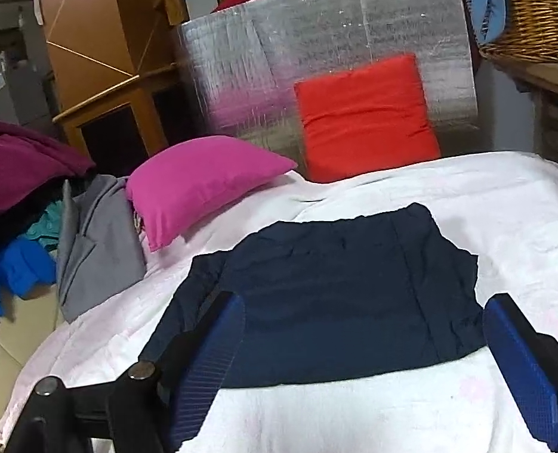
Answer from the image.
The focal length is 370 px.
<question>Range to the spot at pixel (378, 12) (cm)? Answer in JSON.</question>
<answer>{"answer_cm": 100.3}</answer>
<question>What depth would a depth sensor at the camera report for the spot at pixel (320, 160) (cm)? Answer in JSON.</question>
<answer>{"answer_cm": 107.7}</answer>
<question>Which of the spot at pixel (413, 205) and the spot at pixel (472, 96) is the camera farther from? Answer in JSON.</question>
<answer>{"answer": "spot at pixel (472, 96)"}</answer>
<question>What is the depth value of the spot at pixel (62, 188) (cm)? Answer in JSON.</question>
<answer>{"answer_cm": 94.2}</answer>
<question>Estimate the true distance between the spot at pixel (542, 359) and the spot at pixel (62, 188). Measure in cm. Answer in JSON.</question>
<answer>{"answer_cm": 113.0}</answer>
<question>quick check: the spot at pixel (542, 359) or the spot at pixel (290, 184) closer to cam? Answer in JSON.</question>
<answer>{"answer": "spot at pixel (542, 359)"}</answer>
